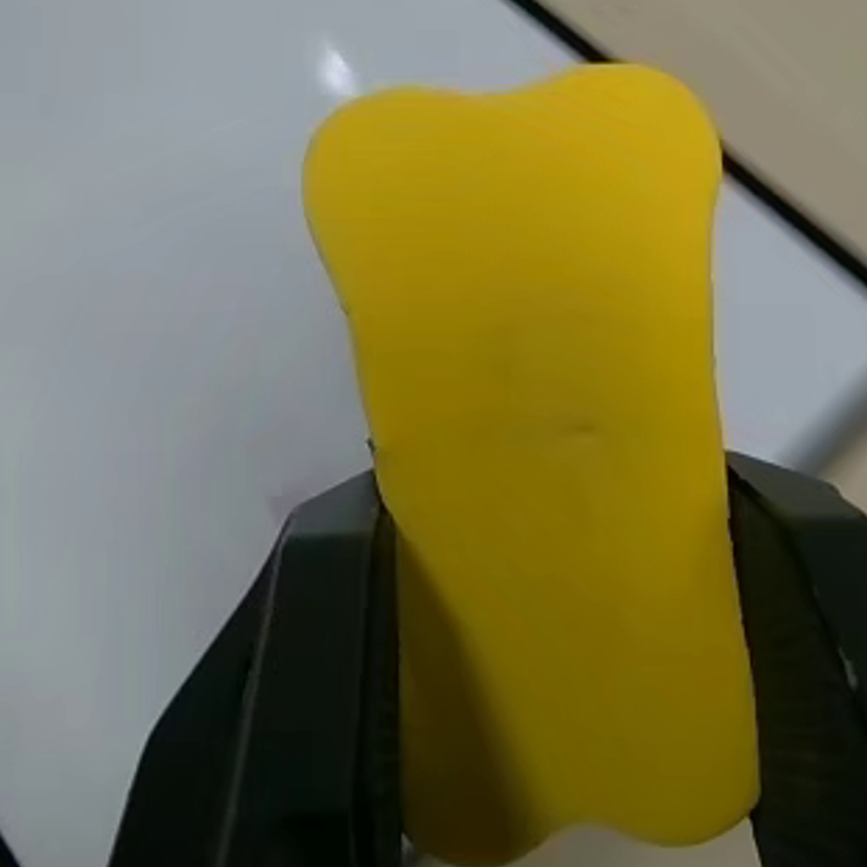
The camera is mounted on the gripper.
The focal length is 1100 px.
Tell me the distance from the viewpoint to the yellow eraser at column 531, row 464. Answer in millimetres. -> 86 mm
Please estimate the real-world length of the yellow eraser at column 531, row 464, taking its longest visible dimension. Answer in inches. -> 2.3 in
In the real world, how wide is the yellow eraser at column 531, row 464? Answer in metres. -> 0.027 m
